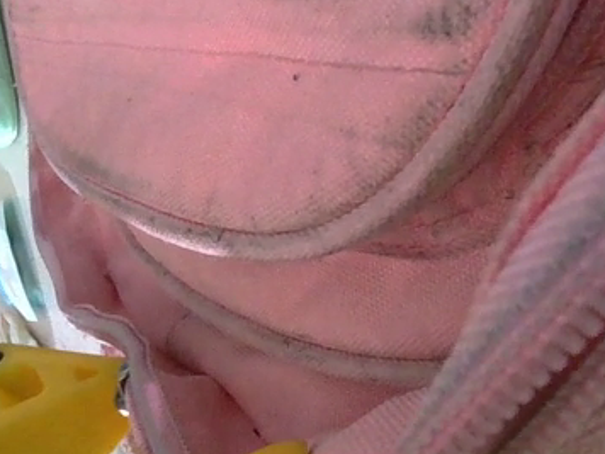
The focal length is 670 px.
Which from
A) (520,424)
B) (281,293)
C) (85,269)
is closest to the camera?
(520,424)

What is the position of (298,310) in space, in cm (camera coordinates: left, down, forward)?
(0.1, 1.5, 12.0)

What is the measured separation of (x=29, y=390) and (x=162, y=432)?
48 mm

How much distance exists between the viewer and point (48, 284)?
478 millimetres

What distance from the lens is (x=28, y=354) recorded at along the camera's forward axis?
163 millimetres

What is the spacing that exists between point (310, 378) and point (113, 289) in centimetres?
7.9

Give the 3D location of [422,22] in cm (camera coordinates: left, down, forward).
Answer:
(-1.6, -2.7, 8.8)

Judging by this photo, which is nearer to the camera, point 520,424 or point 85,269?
point 520,424

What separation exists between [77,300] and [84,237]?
19 mm

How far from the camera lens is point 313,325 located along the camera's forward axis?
117 mm

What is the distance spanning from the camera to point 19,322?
0.541 metres

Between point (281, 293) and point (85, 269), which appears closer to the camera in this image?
point (281, 293)

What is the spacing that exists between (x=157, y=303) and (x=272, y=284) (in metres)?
0.049

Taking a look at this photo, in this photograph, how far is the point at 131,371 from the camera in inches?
5.78

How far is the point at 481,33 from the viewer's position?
8.1 cm

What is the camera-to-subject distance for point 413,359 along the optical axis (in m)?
0.102

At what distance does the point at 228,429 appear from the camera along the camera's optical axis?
134mm

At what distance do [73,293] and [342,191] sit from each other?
11.0cm

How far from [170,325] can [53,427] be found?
3.7cm

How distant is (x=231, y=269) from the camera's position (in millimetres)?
132

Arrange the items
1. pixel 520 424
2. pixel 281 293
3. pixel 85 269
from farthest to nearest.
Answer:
pixel 85 269 → pixel 281 293 → pixel 520 424

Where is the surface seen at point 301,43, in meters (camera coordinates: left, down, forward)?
(0.000, -0.029, 0.106)
